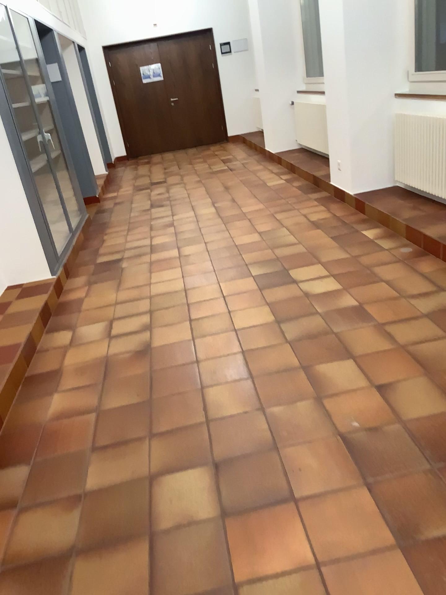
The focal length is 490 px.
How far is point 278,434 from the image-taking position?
1969 mm

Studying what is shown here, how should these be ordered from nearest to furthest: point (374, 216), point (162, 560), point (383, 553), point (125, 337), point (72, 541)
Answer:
point (383, 553), point (162, 560), point (72, 541), point (125, 337), point (374, 216)

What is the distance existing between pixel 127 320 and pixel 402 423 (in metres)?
1.84

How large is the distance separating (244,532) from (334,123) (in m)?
4.00

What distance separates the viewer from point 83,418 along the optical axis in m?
2.29

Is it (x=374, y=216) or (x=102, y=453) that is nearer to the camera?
(x=102, y=453)

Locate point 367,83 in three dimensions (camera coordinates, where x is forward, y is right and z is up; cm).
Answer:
(439, 129, 184)

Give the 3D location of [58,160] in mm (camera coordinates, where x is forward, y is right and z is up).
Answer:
(4719, -1562, 1245)

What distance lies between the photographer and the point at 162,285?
3621 millimetres

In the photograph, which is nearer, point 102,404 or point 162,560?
point 162,560

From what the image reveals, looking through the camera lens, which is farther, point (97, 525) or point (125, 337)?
point (125, 337)

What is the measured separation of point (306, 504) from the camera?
1641 mm

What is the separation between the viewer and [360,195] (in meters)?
4.76

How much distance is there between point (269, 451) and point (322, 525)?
0.38 metres

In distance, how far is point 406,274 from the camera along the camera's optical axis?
10.4 feet

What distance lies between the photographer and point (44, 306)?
11.3ft

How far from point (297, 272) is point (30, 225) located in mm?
2032

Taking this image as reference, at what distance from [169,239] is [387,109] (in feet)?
7.53

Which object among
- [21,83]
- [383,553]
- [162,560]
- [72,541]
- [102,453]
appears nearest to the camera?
[383,553]

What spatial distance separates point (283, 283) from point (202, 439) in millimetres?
1544

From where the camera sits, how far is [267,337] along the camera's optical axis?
2711 millimetres

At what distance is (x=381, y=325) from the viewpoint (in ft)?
8.66

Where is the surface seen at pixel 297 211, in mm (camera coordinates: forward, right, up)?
(4797, 731, 770)
